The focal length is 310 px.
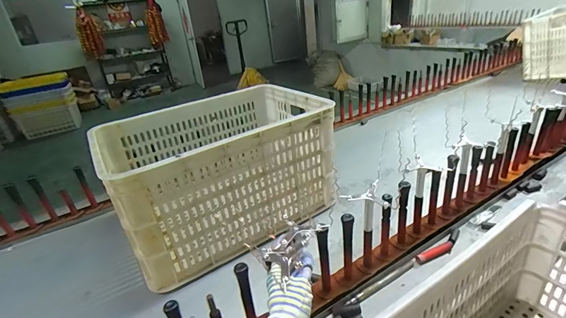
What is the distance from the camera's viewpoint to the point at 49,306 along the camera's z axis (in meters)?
0.685

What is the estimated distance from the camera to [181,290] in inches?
26.14

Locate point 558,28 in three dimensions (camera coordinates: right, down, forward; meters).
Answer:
(1.426, -0.676, 1.606)

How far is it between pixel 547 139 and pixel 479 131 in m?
0.339

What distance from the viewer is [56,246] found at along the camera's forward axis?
890 millimetres

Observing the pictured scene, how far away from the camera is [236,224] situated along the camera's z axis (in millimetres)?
710

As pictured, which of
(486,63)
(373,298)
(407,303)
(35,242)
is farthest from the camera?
(486,63)

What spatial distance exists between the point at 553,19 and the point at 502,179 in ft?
4.646

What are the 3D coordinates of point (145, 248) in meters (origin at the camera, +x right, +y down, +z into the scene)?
(-0.273, 0.177, 0.614)

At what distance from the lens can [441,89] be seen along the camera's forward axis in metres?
1.728

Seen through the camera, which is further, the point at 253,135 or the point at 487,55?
the point at 487,55

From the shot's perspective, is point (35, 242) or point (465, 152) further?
point (35, 242)

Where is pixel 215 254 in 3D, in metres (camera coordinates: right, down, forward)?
(-0.155, 0.219, 0.715)

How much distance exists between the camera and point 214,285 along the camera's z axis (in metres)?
0.644

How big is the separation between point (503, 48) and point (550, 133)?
1.435m

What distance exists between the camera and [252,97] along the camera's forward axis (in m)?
1.019

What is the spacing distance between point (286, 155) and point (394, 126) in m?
0.888

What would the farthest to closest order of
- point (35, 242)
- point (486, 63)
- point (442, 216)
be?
point (486, 63) > point (35, 242) > point (442, 216)

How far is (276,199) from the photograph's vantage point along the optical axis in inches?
29.90

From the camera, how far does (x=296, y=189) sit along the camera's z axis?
0.789 metres

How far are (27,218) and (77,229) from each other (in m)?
0.231

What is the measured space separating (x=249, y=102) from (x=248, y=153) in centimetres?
38.8
